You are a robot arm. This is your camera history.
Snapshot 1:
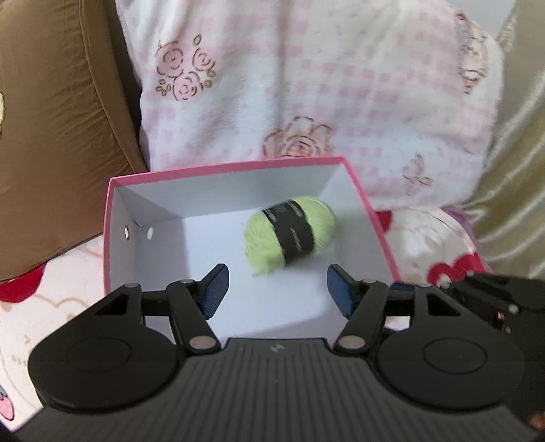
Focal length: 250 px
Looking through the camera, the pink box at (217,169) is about 26 centimetres away.
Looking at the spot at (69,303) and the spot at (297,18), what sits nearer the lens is the spot at (297,18).
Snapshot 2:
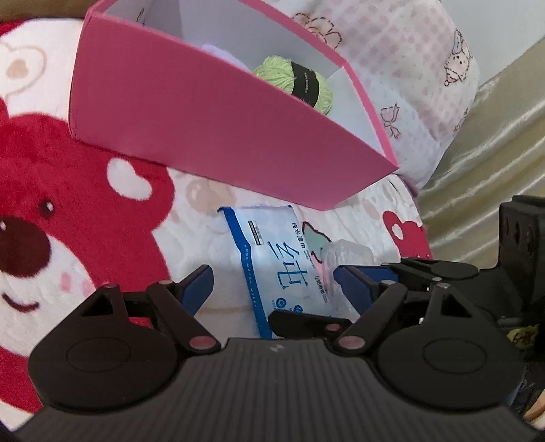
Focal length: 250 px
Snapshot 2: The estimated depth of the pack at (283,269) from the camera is 21 centimetres.
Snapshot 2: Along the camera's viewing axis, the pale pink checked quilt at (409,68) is 37 centimetres out.
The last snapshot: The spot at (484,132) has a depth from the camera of 67 centimetres.
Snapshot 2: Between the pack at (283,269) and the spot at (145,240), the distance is 11 centimetres.
